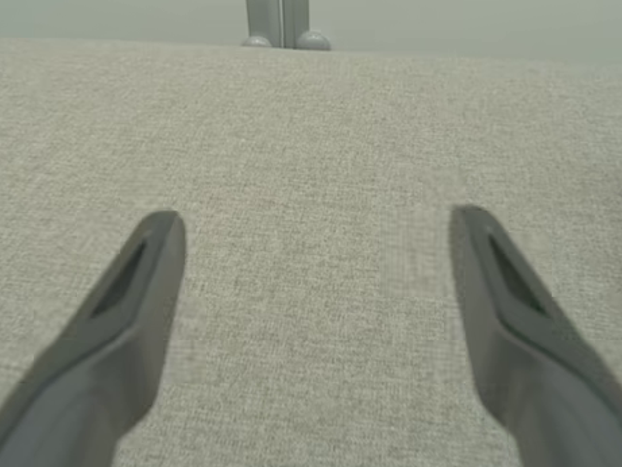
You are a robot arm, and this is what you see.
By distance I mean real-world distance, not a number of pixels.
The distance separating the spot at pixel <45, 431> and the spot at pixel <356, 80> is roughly 13.8 inches.
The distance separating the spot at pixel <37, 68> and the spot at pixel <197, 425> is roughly 11.8 inches.
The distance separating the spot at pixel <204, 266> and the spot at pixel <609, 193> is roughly 7.1 inches.
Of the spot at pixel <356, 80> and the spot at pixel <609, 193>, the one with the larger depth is the spot at pixel <356, 80>.
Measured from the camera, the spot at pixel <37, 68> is 16.5 inches away.
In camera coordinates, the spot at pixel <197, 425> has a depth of 8.4 inches.
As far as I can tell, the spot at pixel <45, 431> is 2.7 inches from the camera.
